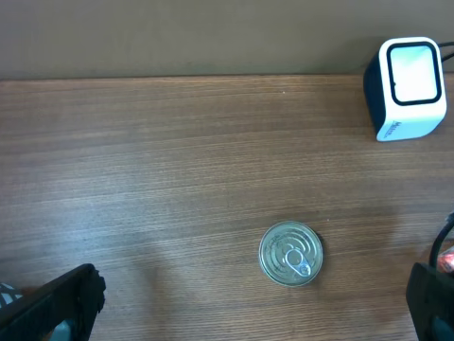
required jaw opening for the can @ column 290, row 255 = 74 millimeters
